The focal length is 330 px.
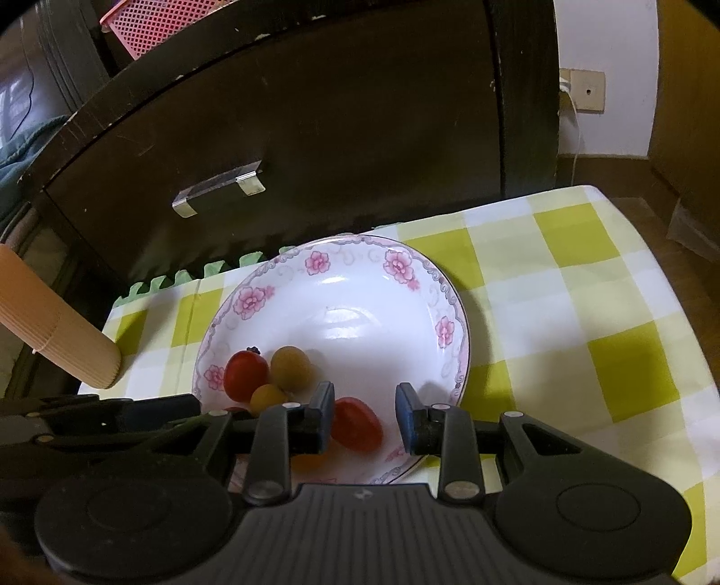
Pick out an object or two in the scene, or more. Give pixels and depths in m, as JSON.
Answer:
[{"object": "red tomato", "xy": [357, 430], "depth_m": 0.167}]

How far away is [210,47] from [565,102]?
0.624 metres

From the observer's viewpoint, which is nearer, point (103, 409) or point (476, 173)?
point (103, 409)

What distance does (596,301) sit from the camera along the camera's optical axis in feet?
0.604

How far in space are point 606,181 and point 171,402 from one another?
0.867 meters

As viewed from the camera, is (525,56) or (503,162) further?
(503,162)

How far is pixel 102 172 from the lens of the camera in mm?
227

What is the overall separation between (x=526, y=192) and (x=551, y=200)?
2.3cm

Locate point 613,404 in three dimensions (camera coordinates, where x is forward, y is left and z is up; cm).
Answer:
(14.9, -14.5, -5.3)

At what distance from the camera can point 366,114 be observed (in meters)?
0.203

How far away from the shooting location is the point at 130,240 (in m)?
0.302

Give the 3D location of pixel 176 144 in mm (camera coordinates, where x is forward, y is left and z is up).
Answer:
(216, 151, 137)

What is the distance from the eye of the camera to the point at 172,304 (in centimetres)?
31.1

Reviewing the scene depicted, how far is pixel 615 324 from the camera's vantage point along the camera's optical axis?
17.2 centimetres

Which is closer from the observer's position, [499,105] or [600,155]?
[499,105]

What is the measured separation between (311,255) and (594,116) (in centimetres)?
66.6

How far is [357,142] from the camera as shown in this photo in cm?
22.2

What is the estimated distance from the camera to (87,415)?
4.83 inches
